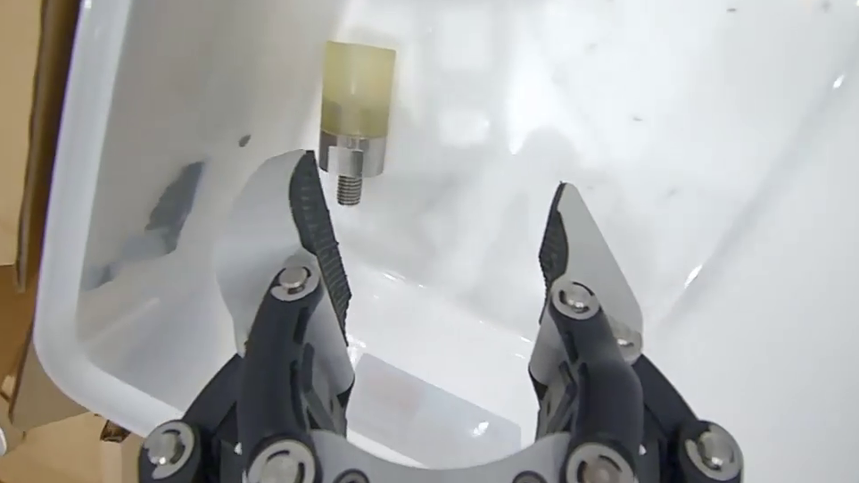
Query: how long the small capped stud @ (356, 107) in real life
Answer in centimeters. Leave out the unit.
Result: 5.8
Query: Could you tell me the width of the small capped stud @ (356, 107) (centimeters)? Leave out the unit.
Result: 2.4
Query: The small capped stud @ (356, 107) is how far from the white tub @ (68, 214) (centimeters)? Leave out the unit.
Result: 8.5
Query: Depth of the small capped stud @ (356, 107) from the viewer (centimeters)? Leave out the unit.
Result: 14.7
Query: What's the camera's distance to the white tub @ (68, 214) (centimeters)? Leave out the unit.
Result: 8.7
